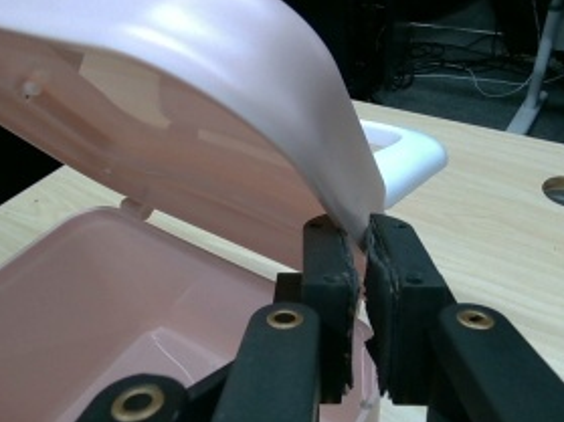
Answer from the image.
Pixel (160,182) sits 239 mm from the camera.
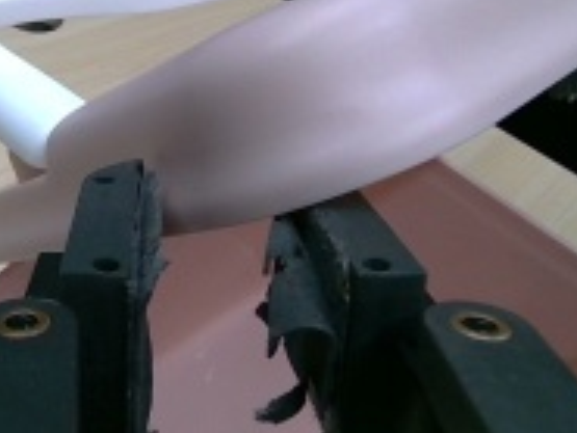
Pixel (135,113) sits 101 mm from the camera.
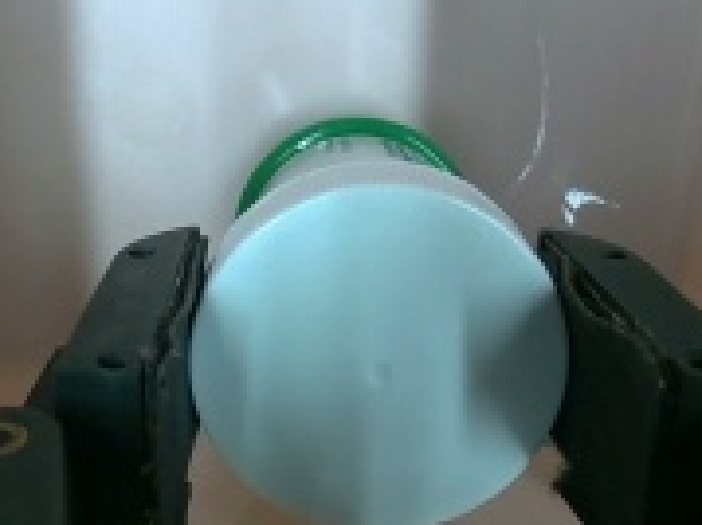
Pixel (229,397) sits 87 mm from the camera.
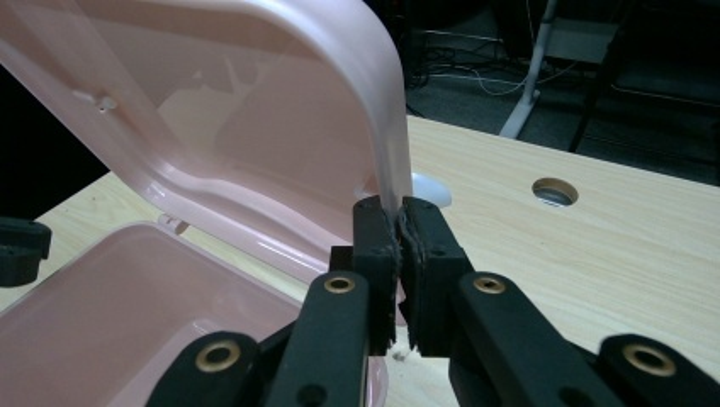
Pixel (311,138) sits 165 mm from the camera.
